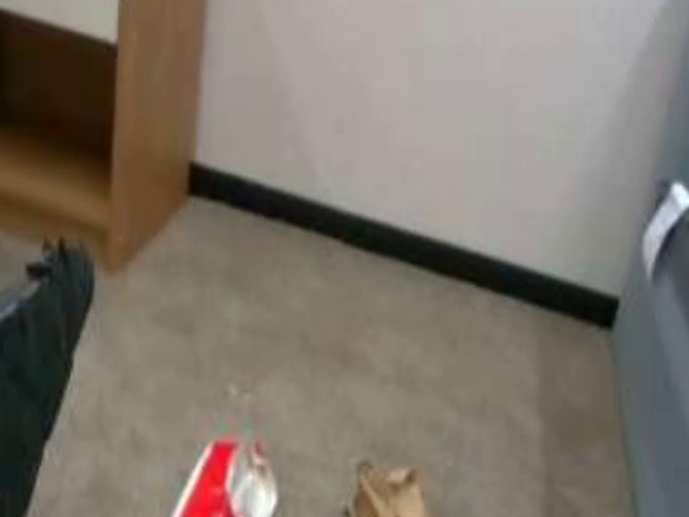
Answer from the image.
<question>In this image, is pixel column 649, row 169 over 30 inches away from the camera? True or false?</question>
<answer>true</answer>
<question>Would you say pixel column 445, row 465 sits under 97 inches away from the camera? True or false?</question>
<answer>true</answer>
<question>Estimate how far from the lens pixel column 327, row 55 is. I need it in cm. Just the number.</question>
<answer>140.5</answer>
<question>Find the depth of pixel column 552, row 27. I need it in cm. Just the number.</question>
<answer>131.4</answer>
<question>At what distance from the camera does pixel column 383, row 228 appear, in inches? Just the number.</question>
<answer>57.6</answer>
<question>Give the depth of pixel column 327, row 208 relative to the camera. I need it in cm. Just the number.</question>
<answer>147.5</answer>
